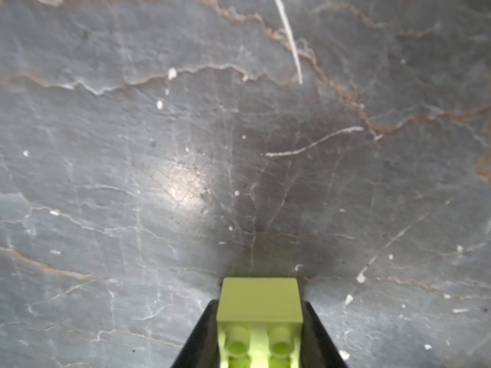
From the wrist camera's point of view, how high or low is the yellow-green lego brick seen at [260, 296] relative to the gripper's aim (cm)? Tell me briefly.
1.2 centimeters up relative to the gripper axis.
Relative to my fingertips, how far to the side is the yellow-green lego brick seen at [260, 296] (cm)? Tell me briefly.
Approximately 0.2 centimeters left.
